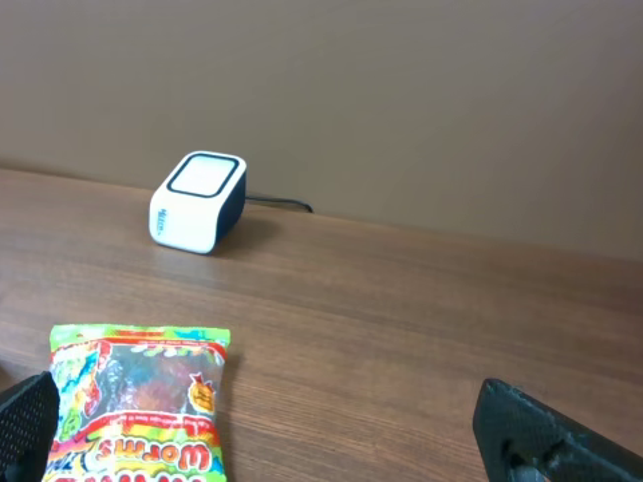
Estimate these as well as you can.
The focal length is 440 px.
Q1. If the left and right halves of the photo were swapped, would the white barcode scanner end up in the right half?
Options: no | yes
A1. yes

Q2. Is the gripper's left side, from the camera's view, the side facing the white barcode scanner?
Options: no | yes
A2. yes

